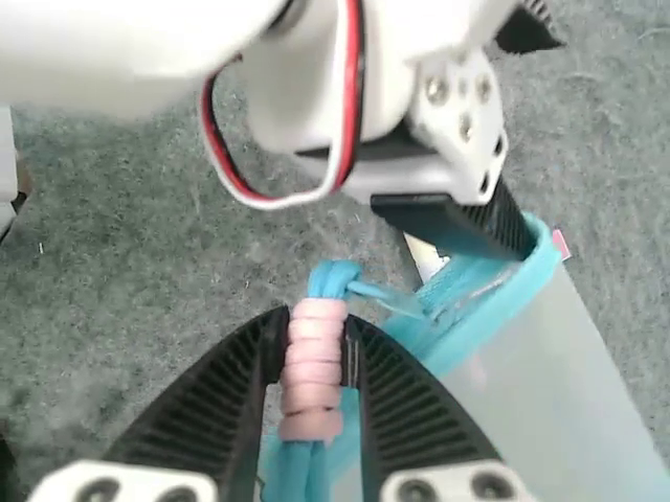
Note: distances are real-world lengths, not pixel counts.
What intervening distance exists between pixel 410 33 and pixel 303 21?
0.022 meters

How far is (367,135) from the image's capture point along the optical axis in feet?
0.294

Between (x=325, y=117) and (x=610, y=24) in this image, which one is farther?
(x=610, y=24)

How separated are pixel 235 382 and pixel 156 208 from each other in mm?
140

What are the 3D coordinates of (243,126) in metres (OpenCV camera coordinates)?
(-0.049, -0.060, 0.227)

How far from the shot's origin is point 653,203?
0.274 meters

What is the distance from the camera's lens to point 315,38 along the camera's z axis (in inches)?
3.44

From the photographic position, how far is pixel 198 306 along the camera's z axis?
22.0cm

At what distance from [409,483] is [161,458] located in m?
0.041

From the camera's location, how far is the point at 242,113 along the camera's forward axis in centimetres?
22.7

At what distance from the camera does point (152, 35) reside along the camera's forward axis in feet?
0.211

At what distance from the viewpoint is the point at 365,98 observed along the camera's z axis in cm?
8.5

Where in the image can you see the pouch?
[564,396]

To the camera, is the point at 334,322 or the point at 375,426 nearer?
the point at 375,426

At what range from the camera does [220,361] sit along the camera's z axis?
0.108 meters

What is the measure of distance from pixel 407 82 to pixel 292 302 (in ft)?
0.523

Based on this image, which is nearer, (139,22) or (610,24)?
(139,22)

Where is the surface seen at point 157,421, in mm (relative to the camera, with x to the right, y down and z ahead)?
(-34, 31, 87)
